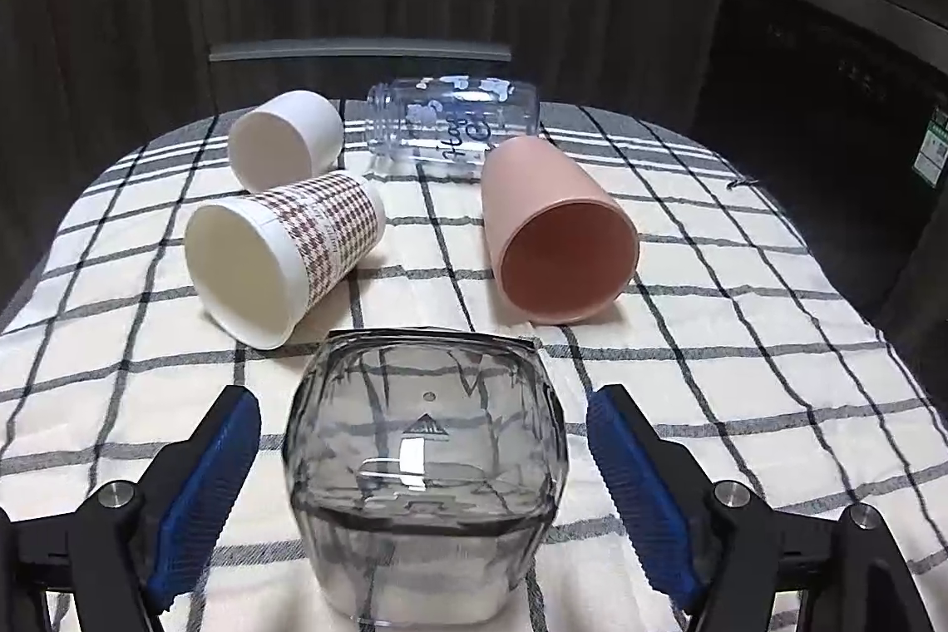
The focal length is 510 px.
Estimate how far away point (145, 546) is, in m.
0.06
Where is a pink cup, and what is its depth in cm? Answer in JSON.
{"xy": [554, 234], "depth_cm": 27.6}
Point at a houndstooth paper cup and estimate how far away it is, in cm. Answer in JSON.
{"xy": [279, 259], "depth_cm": 20.8}
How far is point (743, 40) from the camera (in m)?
0.72
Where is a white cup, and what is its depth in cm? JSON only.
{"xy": [283, 138], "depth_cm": 31.7}
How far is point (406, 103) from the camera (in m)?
0.35
